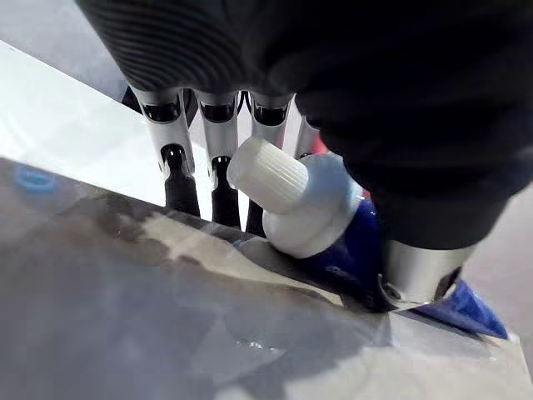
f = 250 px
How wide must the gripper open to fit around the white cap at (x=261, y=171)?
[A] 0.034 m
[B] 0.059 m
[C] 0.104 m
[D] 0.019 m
D
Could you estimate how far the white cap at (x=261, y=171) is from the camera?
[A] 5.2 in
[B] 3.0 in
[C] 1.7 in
B
